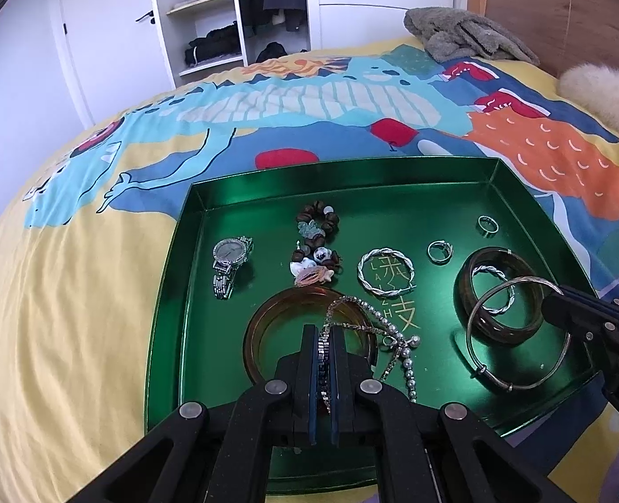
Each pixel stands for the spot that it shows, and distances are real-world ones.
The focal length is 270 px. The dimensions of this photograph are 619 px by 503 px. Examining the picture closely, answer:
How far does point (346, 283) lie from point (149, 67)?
6.420 ft

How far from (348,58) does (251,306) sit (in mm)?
794

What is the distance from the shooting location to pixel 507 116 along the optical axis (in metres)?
0.303

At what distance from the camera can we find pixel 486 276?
6.73 inches

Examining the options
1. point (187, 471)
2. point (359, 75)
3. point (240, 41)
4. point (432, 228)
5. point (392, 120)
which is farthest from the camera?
point (240, 41)

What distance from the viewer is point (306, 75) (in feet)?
1.727

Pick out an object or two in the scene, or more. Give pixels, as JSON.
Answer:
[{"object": "wooden headboard", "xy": [561, 16]}, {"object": "grey towel", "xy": [468, 36]}, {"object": "bed", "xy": [72, 313]}]

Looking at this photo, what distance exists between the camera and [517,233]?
0.196 meters

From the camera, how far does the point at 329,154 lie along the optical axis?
0.903 feet

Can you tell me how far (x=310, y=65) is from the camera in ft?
1.992

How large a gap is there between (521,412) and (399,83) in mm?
559

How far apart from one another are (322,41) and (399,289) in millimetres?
1324

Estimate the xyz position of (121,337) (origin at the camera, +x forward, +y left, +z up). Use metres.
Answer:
(0.162, 0.142, -0.063)

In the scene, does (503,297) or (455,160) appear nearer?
(503,297)

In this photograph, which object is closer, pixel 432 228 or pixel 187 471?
pixel 187 471

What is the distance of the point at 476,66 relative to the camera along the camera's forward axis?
40.6 centimetres

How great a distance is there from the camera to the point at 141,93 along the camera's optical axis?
4.557 ft

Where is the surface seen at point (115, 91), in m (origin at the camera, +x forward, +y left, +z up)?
(1.322, 1.384, 1.140)
